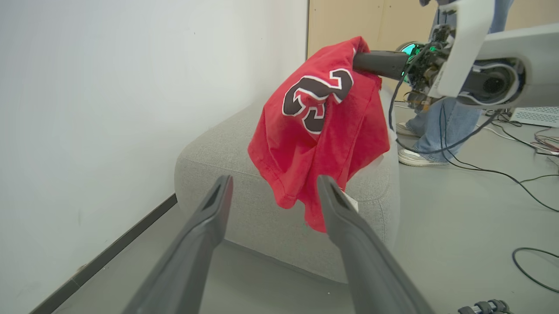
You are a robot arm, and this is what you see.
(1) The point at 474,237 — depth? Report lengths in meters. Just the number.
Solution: 0.748
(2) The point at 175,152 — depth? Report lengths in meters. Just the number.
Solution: 0.856
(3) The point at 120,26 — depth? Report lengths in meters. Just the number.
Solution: 0.582
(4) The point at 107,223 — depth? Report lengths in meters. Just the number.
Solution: 0.667
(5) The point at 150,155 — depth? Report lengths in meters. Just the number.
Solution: 0.760
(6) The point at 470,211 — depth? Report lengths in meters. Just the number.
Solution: 0.854
